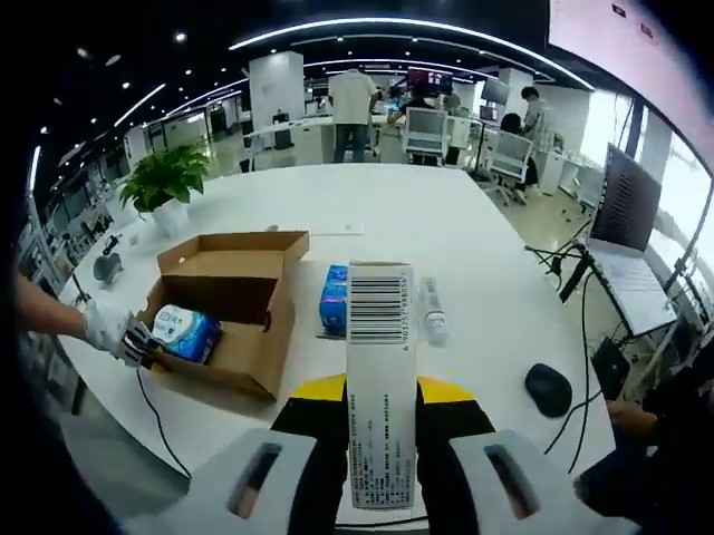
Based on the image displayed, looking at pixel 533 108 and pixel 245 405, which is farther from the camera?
pixel 533 108

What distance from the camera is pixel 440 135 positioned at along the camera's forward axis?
7.200ft

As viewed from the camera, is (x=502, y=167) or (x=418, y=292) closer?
(x=418, y=292)

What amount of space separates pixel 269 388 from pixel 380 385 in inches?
9.31

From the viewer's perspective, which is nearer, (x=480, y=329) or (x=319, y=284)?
(x=480, y=329)

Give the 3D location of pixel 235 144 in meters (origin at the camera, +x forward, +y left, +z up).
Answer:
(4.123, 3.201, 2.944)

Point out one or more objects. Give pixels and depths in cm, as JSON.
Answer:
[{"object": "worktop", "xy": [469, 256], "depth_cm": 50.6}, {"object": "barcoded carton", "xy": [379, 383], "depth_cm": 8.7}, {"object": "opened shoe box", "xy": [229, 318], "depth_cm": 36.4}]

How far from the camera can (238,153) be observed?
3.954m

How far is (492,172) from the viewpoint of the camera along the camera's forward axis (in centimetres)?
243.5

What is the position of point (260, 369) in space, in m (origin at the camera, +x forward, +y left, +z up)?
(0.234, 0.133, -0.113)

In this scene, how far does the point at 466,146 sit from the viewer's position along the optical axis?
12.465ft

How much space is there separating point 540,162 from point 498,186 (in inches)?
37.62

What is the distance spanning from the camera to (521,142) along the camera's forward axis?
1.994 m

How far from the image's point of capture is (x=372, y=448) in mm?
76

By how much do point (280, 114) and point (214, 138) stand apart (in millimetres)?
1965

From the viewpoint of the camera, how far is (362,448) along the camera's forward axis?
7.6cm

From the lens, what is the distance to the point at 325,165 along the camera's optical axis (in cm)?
101.4

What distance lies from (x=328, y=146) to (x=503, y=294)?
324.9 centimetres
